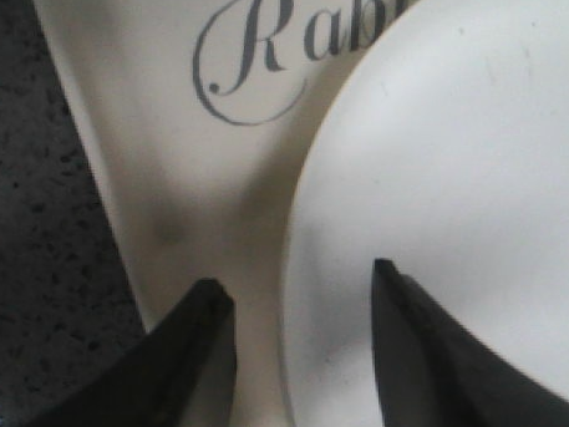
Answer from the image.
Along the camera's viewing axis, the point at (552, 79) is 172 millimeters out.
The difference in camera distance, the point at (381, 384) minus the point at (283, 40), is -23 millimeters.
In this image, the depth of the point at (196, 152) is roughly 147 millimeters.
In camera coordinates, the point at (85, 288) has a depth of 142 millimeters.
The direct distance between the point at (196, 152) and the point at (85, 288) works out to 40 millimeters.
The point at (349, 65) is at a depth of 155 millimeters.
